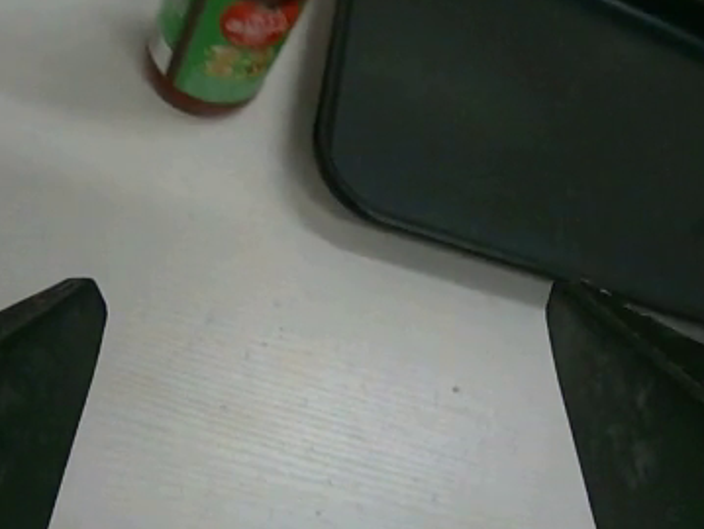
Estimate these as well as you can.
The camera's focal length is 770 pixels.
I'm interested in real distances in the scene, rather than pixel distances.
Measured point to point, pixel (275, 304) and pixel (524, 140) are 175 millimeters apart.
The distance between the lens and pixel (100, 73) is 318 millimeters.
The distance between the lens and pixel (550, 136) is 416 millimeters.
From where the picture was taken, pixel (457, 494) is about 320 millimeters away.
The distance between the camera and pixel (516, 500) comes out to 330 millimeters.
